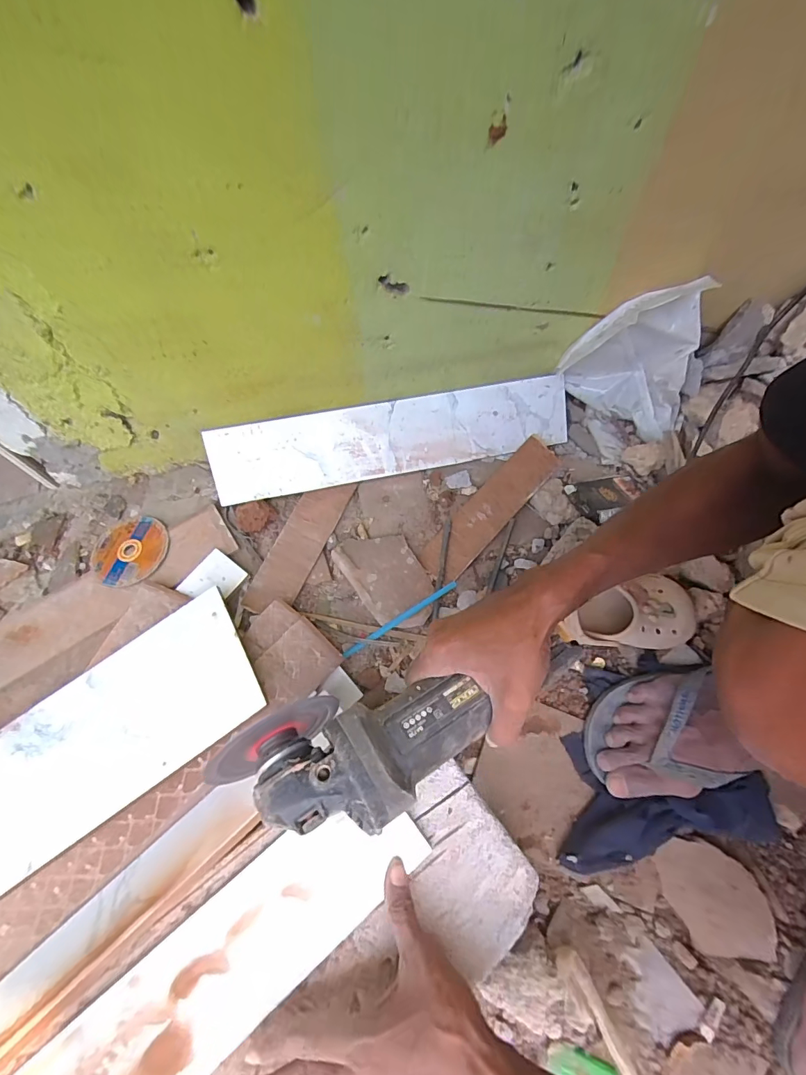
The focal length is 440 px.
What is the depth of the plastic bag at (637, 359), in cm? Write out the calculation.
Edge pixels: (701, 277), (652, 441)
True span: about 22.5 cm
Apparent span = sqrt((701 - 652)^2 + (441 - 277)^2) = 171 px
Depth = focal length * true span / apparent span = 440 * 22.5 / 171 = 57.9 cm
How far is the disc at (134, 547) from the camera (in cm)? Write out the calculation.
Edge pixels: (92, 554), (166, 554)
True span: about 9.9 cm
Apparent span = 166 - 92 = 74 px
Depth = focal length * true span / apparent span = 440 * 9.9 / 74 = 58.9 cm
